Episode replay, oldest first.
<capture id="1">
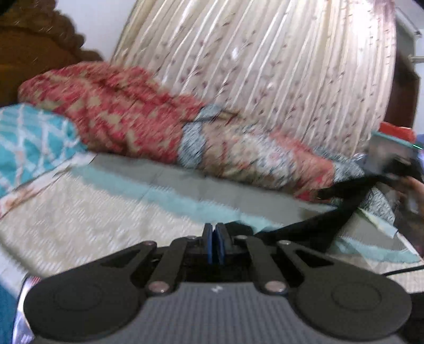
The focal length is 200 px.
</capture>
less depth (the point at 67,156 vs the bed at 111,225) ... the bed at 111,225
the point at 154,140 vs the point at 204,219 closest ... the point at 204,219
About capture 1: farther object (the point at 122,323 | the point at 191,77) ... the point at 191,77
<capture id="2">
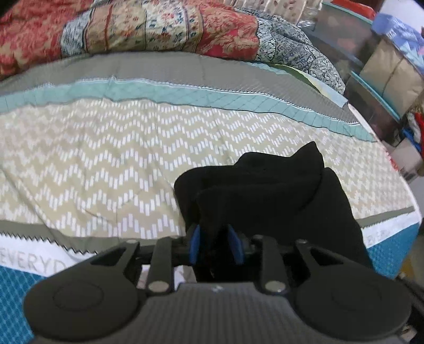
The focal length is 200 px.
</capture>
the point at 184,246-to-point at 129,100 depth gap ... 22.9 cm
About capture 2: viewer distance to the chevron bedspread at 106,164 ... 23.3 cm
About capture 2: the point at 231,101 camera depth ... 41.4 cm
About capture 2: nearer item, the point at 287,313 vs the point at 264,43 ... the point at 287,313
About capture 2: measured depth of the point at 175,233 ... 21.1 cm
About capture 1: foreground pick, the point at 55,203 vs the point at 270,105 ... the point at 55,203
